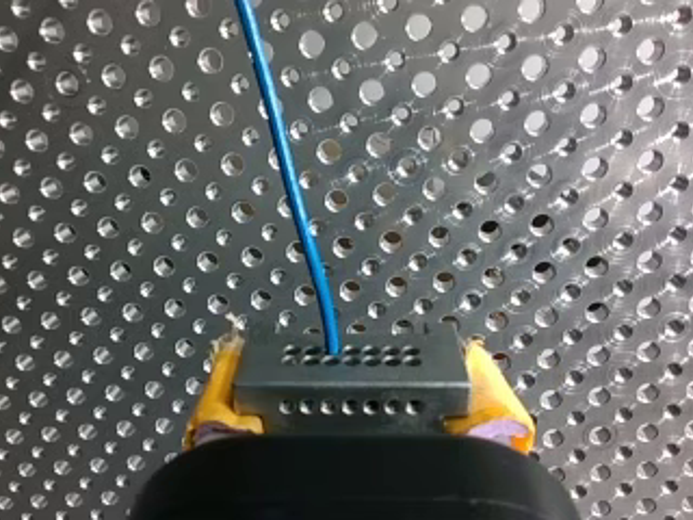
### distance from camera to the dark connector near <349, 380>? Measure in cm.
11.0 centimeters.

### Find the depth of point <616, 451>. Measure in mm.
294 millimeters.

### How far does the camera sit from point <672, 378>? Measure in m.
0.279 meters.

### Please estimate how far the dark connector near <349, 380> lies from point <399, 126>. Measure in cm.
16.3 centimeters.

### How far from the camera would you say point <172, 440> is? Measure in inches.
12.5 inches.

